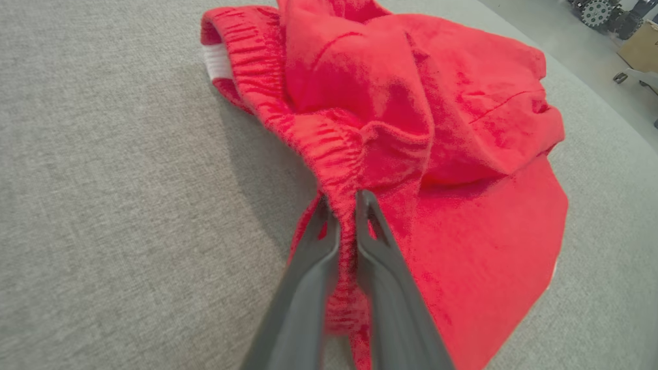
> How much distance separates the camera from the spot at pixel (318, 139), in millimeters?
97 mm
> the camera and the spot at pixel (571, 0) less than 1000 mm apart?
no
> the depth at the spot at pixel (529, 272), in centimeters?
14.0 cm
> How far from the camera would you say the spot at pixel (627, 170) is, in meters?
0.309 m
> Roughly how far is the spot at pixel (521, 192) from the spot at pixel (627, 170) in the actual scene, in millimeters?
243 mm
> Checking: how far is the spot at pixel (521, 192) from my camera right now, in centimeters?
17.2 cm
